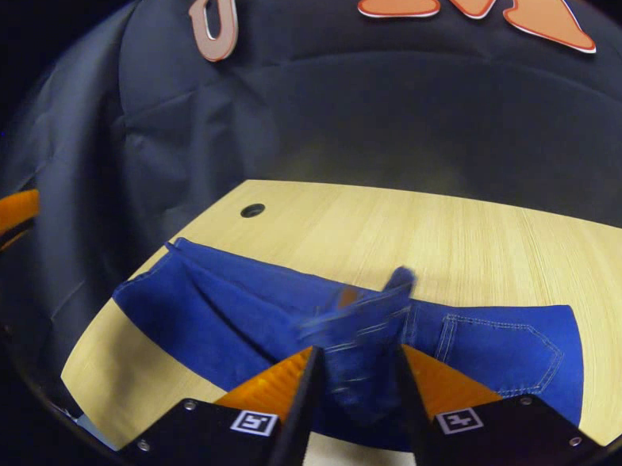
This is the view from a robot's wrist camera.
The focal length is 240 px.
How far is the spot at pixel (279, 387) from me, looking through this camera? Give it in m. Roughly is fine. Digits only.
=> 0.09
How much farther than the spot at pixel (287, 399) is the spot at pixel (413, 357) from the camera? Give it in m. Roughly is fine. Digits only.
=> 0.03
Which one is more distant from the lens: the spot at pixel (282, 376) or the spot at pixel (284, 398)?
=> spot at pixel (282, 376)
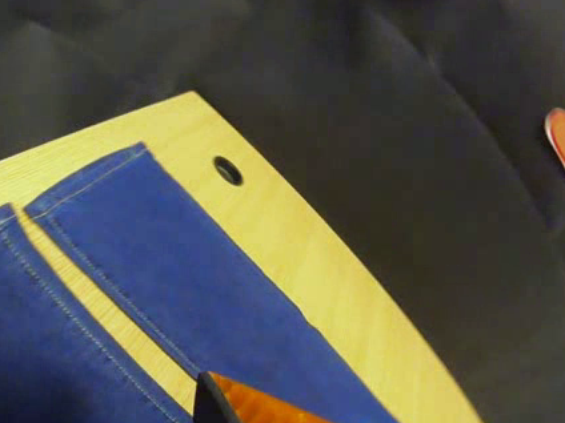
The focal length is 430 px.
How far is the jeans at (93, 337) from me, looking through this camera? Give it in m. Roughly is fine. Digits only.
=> 0.25
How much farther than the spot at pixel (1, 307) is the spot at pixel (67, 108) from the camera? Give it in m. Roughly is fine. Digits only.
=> 0.50
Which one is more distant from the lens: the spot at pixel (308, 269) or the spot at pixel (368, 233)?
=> spot at pixel (368, 233)
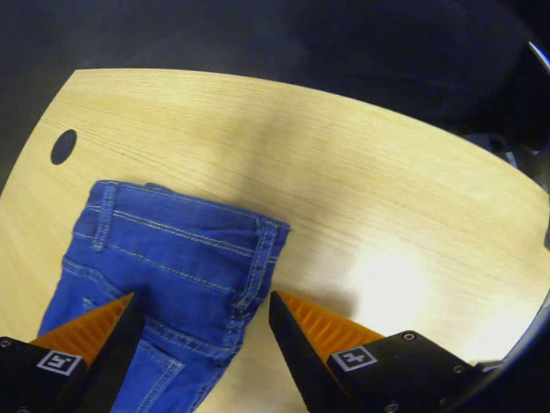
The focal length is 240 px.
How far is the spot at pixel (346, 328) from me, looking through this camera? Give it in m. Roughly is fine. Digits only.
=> 0.10
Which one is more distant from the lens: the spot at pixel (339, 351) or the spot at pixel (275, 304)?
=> spot at pixel (275, 304)
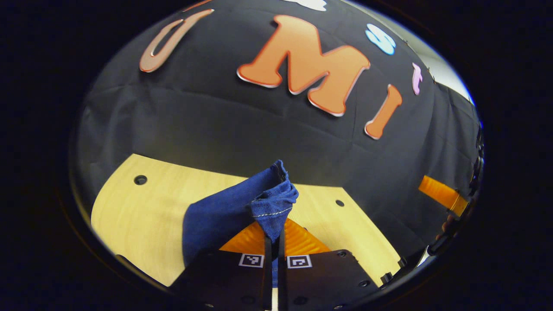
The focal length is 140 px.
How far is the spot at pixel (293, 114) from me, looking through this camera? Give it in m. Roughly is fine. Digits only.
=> 0.45
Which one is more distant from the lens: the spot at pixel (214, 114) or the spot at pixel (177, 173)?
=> spot at pixel (177, 173)
